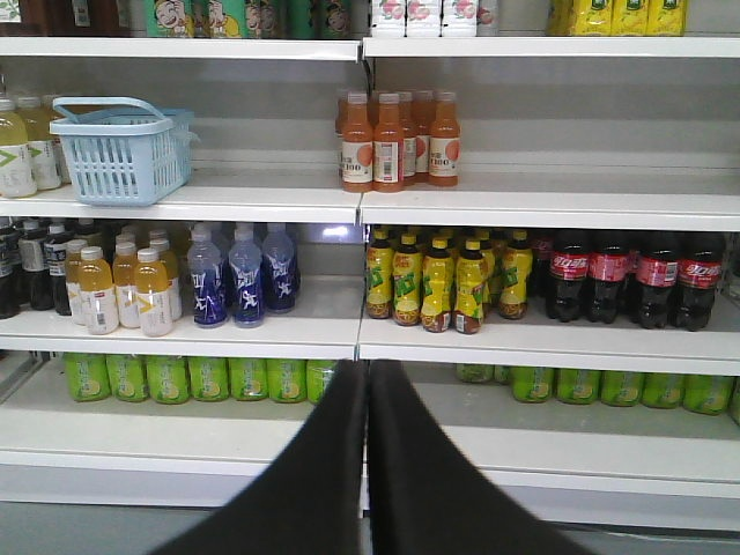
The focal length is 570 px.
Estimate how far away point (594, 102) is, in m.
1.313
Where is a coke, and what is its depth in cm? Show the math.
Position in the image: (609, 259)
Edges: (588, 272), (623, 279)
Size in the image = √((623 − 588)² + (279 − 272)²) = 36 px
Physical size ≈ 7.3 cm
Distance = focal length × physical size ÷ size in the image = 570 × 7.3 ÷ 36 = 115.6 cm
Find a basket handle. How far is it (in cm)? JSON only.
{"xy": [65, 101], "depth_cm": 101.2}
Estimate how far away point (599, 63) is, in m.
1.280
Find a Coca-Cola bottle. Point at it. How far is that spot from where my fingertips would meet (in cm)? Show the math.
Where the fingertips would meet: pixel (367, 403), depth ≈ 12.0 cm
Coca-Cola bottle: pixel (571, 249), depth ≈ 123.4 cm
Ahead = object depth − fingertip depth = 123.4 − 12.0 = 111.4 cm
Right of the fingertips ≈ 44.2 cm
Down from the fingertips ≈ -5.6 cm
Total distance = √(ahead² + right² + down²) = √(111.4² + 44.2² + (-5.6)²) = 120.0 cm
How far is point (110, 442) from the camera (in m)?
1.291
